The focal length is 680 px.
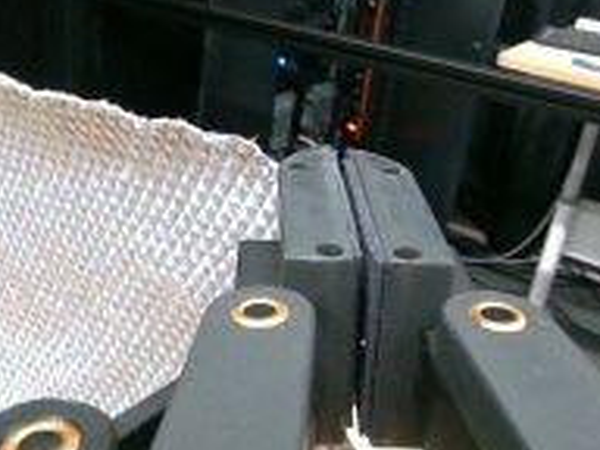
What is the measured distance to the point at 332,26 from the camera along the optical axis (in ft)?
6.624

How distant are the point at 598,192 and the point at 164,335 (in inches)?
72.17

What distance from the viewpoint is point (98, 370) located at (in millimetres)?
169

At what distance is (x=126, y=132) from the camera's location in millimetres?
143

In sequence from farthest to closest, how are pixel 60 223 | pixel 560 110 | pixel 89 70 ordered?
pixel 89 70, pixel 560 110, pixel 60 223

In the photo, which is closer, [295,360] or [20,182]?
[295,360]

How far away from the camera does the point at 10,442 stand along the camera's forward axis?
5.6 centimetres

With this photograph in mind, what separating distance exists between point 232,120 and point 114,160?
1.466m

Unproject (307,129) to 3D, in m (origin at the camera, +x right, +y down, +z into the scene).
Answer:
(0.021, -0.281, 1.984)

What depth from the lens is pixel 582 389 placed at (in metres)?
0.062

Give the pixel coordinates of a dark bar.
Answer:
[498, 73]

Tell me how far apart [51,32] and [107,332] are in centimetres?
146.0

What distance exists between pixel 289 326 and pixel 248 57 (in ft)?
4.952

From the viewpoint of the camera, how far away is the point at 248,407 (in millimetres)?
58

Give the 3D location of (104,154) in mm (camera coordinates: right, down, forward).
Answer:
(-44, -16, 151)

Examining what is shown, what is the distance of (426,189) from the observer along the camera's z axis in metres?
1.702

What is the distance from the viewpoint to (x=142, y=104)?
163.0 centimetres

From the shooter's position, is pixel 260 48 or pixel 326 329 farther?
pixel 260 48
